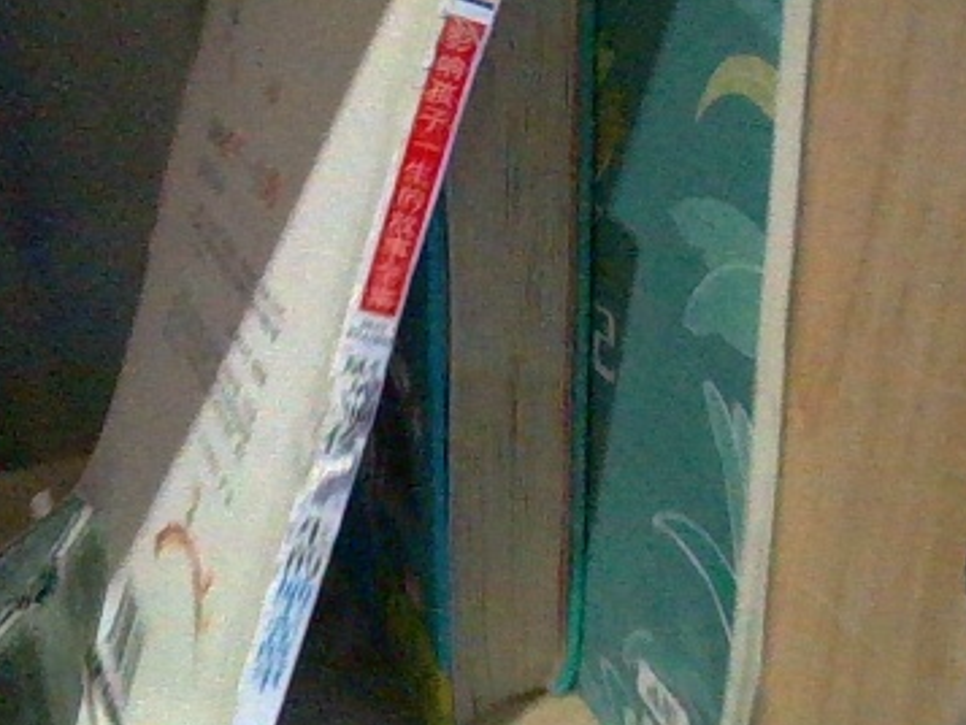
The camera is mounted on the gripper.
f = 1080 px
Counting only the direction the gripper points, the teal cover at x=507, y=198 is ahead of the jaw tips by 12.5 cm.
